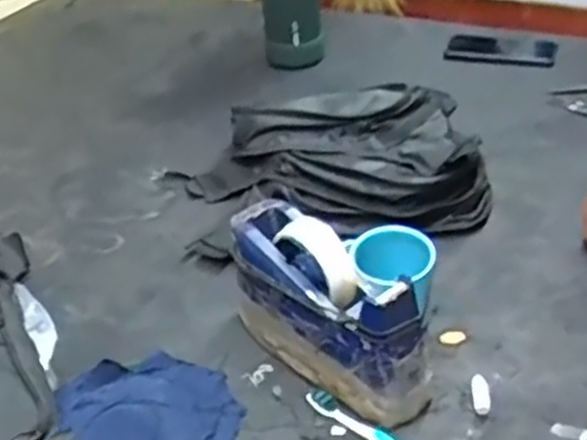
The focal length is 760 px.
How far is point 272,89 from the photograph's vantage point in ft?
3.75

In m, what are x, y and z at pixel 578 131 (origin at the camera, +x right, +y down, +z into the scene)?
(0.385, -0.119, 1.027)

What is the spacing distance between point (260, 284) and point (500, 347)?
22.4cm

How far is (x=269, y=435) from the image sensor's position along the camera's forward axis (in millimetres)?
614

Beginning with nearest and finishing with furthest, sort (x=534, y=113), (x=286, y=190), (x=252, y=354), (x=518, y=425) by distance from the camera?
1. (x=518, y=425)
2. (x=252, y=354)
3. (x=286, y=190)
4. (x=534, y=113)

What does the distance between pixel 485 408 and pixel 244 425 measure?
19.8 cm

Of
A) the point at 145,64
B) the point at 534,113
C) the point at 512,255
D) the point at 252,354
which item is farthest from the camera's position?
the point at 145,64

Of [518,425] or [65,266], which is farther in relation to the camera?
[65,266]

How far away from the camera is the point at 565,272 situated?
2.470 ft

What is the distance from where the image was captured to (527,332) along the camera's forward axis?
688 mm

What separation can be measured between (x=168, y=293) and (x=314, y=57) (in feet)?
1.85

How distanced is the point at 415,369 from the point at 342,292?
0.09 meters

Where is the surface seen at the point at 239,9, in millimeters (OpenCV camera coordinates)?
(-105, -406, 1483)

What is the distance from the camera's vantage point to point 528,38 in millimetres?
1248

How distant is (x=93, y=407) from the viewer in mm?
643

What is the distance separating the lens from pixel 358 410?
618 millimetres

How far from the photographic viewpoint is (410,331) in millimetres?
586

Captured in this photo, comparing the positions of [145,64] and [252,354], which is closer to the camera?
[252,354]

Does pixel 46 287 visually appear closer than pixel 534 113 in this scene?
Yes

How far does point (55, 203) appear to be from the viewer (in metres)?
0.93

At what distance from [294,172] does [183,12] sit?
0.77 metres

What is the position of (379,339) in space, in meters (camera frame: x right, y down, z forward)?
(0.065, 0.091, 0.576)

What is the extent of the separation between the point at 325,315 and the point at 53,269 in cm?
35.9
